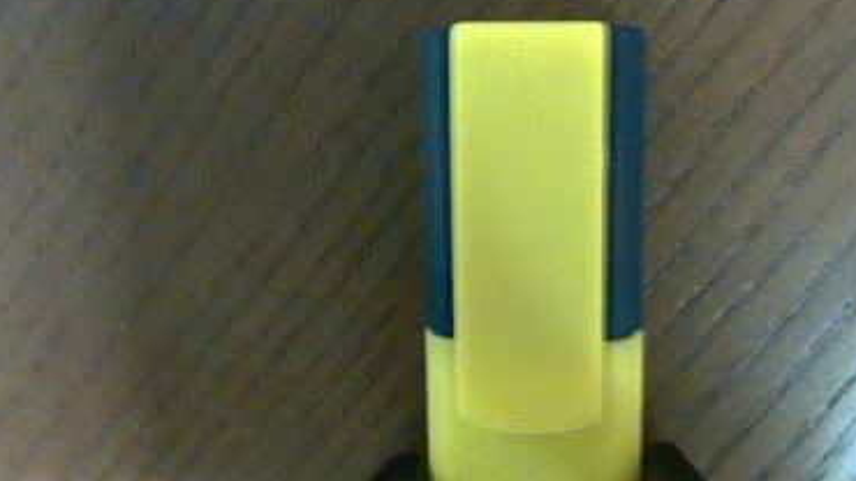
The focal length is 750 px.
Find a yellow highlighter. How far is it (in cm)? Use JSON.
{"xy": [533, 84], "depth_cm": 7.4}
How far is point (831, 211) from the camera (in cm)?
8.9
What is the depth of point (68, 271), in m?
0.10
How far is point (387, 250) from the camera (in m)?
0.09
